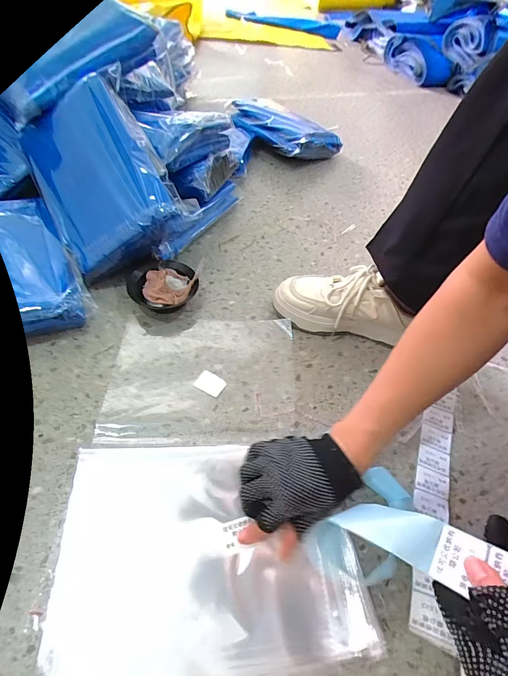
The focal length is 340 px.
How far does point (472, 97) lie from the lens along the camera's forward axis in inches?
12.57

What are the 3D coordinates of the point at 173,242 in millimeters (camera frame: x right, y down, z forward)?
(-141, -167, 603)

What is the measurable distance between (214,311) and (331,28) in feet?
6.936

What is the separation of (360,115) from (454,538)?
4.554 feet

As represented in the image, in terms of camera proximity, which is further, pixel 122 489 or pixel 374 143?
pixel 374 143

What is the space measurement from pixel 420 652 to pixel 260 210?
0.749 meters

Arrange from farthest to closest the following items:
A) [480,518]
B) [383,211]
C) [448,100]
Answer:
1. [448,100]
2. [383,211]
3. [480,518]

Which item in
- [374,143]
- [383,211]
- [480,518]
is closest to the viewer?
[480,518]

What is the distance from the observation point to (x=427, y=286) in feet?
1.299

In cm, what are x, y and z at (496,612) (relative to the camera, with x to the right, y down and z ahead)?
(14.8, 16.8, 21.0)

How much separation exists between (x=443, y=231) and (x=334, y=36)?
82.22 inches

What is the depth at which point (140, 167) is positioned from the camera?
0.520 metres

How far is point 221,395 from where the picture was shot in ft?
1.552

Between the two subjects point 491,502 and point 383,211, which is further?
point 383,211

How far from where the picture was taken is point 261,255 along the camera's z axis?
2.193ft

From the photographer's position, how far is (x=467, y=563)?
0.245m

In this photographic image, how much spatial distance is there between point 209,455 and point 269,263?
0.388 meters

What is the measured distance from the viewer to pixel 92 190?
542mm

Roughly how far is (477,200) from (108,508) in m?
0.487

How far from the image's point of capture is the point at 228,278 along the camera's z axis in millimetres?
620

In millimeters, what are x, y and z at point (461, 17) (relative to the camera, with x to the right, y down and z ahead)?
(859, -1328, 1422)

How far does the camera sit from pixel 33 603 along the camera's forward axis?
0.322 metres

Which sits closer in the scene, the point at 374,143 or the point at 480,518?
the point at 480,518
